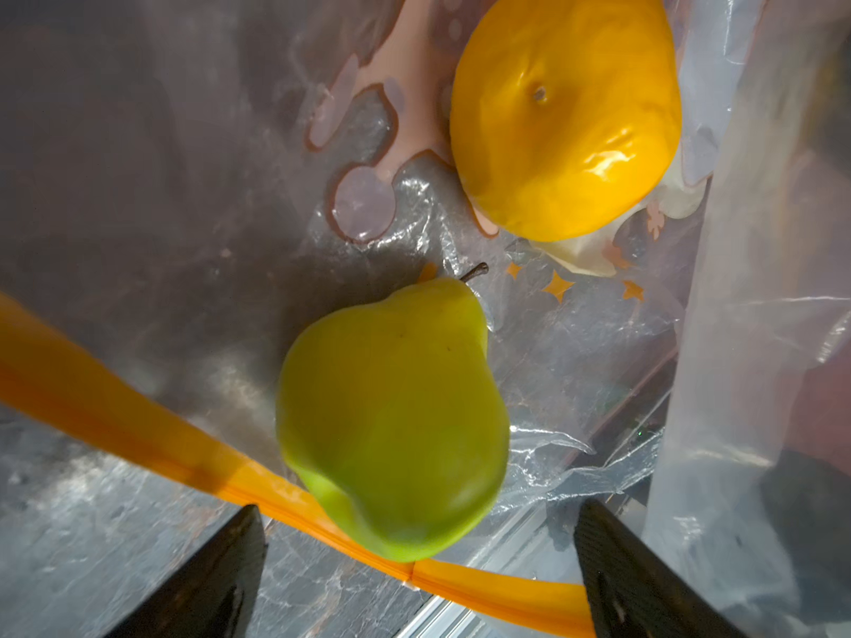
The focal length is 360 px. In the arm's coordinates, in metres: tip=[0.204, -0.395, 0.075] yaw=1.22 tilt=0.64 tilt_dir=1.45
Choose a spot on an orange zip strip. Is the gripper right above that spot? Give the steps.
Orange zip strip: pixel (18, 375)
Going straight down, the gripper lands at: (421, 519)
Error right in the picture ≈ -0.077 m
Error up in the picture ≈ 0.037 m
Picture right, in the arm's axes = (cos(yaw), sin(yaw)) = (cos(1.22), sin(1.22)) = (0.344, 0.939)
Picture up, in the arm's axes = (-sin(yaw), cos(yaw)) = (-0.939, 0.344)
Move = error right × picture right + error up × picture up = -0.077 × (0.344, 0.939) + 0.037 × (-0.939, 0.344) = (-0.061, -0.060) m
New position = tip + move = (0.204, -0.395) + (-0.061, -0.060) = (0.143, -0.455) m
Distance to move = √((-0.061)² + (-0.060)²) = 0.086 m
Lined up (within 0.02 m)? 0.086 ≥ 0.02, so no
